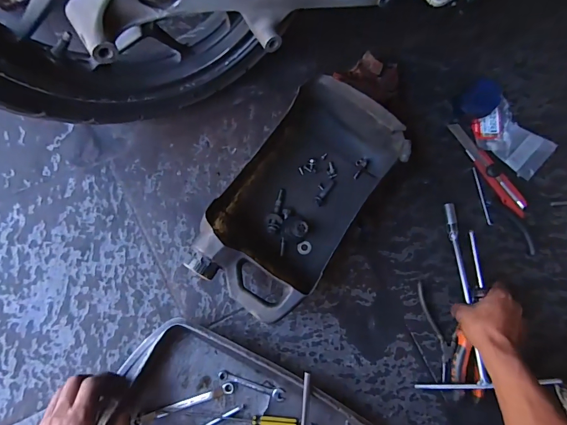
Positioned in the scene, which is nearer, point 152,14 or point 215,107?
point 152,14

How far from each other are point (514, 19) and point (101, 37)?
2.318 ft

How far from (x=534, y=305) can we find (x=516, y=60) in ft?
1.43

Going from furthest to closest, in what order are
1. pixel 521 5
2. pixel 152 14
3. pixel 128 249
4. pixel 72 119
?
pixel 521 5
pixel 128 249
pixel 72 119
pixel 152 14

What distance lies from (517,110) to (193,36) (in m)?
0.56

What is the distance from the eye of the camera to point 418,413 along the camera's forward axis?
50.9 cm

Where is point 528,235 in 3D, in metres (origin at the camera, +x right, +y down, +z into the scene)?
(0.406, 0.040, 0.566)

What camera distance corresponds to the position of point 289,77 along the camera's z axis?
2.028ft

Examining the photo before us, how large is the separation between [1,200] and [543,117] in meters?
0.90

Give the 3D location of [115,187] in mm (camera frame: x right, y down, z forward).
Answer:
(-255, -35, 577)

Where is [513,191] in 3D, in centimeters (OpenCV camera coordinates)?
(38.8, -3.2, 58.3)

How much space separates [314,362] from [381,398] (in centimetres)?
11.6

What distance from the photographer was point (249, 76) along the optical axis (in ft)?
2.04

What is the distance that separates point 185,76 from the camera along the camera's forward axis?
0.55m

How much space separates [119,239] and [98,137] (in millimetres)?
167

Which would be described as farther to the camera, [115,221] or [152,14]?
[115,221]

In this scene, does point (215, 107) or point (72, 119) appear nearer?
point (72, 119)

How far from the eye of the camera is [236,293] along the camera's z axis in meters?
0.47

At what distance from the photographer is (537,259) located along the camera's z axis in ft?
1.84

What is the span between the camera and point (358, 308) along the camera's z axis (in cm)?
54.5

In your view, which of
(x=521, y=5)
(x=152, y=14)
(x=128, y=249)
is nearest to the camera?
(x=152, y=14)

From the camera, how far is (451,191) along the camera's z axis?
0.60 m

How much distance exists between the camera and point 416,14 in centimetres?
64.3
